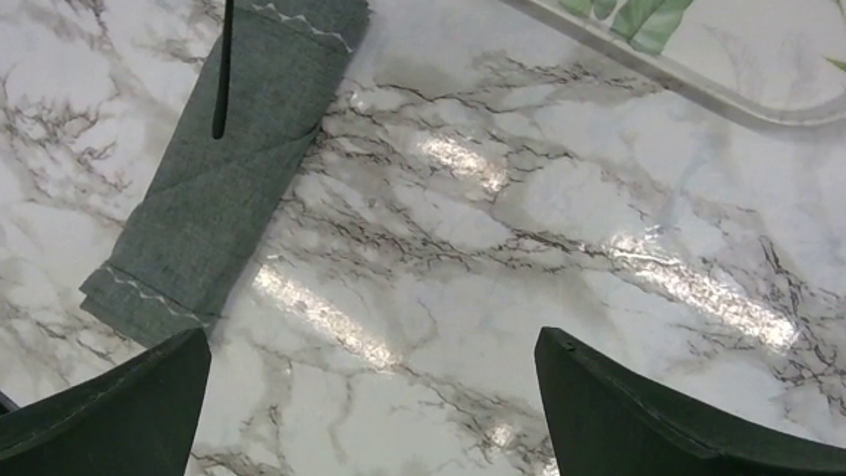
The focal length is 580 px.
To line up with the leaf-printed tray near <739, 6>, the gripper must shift right.
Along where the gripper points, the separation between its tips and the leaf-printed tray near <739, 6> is 20.7 cm.
